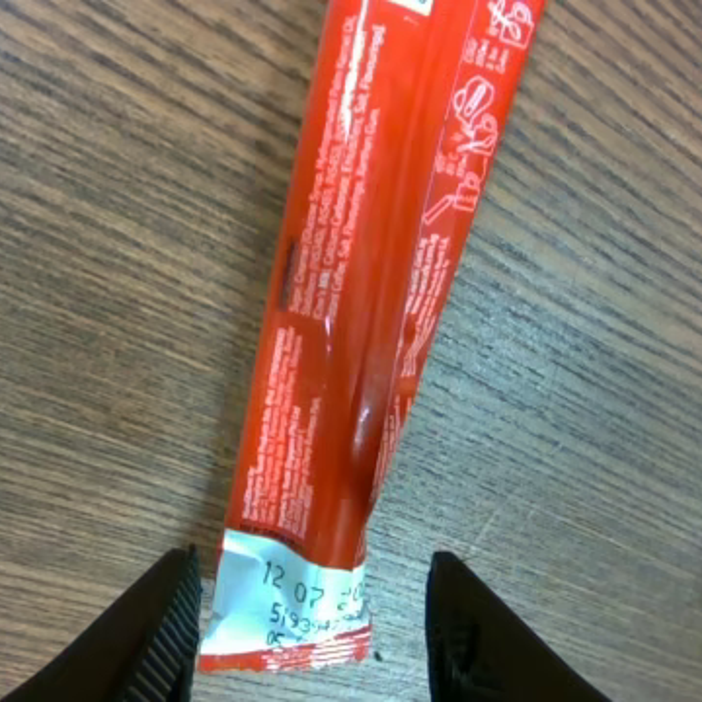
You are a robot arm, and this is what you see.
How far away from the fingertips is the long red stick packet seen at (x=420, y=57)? 3.0 in.
